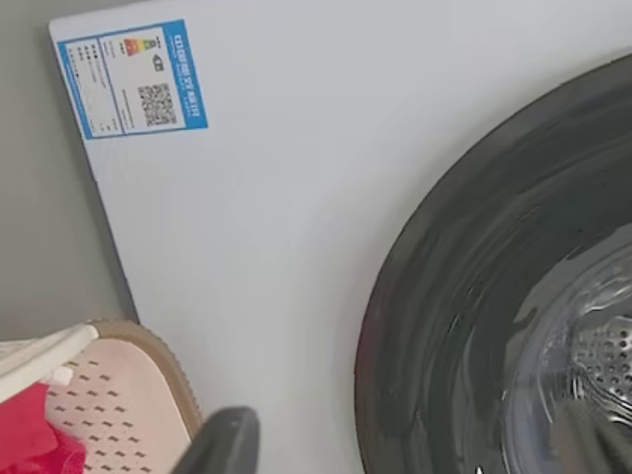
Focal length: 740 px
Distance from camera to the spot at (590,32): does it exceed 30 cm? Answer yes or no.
Yes
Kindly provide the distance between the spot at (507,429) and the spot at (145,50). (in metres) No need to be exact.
0.33
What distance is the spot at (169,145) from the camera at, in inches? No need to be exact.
20
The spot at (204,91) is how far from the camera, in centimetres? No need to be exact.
49
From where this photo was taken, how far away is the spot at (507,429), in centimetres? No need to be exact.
48
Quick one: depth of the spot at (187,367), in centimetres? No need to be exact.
57
